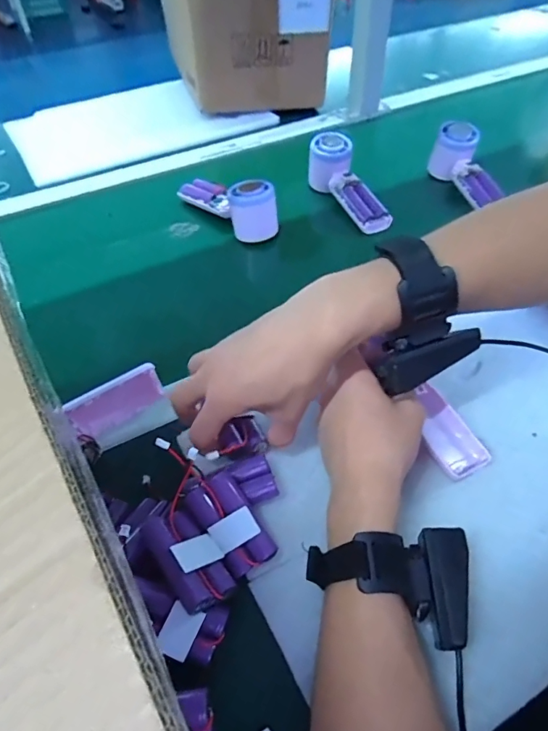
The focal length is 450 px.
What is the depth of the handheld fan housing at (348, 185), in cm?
60.4
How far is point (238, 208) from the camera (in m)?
0.555
